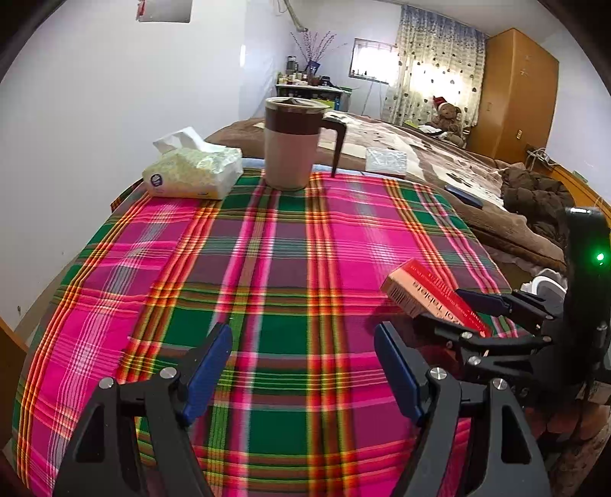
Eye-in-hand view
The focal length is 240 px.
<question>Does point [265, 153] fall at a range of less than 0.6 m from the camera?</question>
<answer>Yes</answer>
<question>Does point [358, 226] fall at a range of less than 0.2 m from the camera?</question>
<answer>No</answer>
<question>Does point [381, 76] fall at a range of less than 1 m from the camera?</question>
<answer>No</answer>
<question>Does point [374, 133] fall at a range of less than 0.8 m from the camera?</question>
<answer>No</answer>
